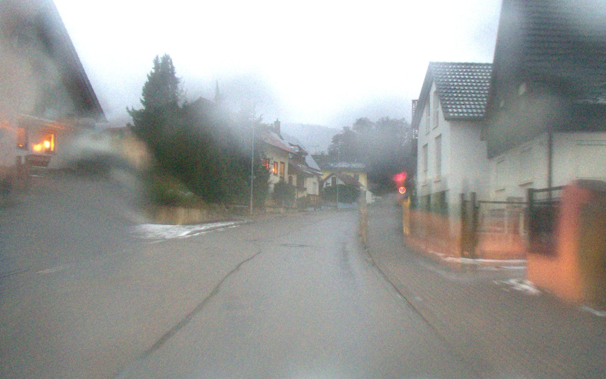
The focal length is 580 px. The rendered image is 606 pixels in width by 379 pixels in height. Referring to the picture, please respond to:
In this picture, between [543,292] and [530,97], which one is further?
[530,97]

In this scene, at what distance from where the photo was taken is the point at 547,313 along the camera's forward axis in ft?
24.2

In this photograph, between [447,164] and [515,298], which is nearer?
[515,298]

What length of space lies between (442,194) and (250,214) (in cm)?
1532

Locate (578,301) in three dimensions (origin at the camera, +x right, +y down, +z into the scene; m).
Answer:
(3.81, 1.48, 7.99)

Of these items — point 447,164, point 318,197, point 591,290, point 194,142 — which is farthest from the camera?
point 318,197

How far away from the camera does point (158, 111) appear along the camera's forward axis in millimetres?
36014

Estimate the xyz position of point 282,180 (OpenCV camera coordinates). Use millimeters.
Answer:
(-1977, -822, 56394)

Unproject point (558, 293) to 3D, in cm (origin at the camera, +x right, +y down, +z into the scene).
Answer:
(382, 148, 863)

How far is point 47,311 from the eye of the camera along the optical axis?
741 cm

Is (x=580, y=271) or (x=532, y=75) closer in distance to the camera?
(x=580, y=271)

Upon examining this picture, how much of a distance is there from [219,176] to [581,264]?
2687 centimetres

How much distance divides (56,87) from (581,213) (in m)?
37.4

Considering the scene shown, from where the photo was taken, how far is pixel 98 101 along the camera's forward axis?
40125 millimetres

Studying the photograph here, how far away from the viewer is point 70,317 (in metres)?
7.09

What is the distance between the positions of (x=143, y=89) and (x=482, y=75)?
69.7 ft

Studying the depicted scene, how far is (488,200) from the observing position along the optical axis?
27765mm

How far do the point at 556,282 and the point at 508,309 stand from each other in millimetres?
1632

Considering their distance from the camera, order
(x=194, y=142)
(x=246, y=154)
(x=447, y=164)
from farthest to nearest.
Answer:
(x=246, y=154)
(x=194, y=142)
(x=447, y=164)

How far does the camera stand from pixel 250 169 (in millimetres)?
44598

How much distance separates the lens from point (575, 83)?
59.2 feet

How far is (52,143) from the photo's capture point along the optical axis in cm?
3854

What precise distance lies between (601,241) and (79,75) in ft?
122
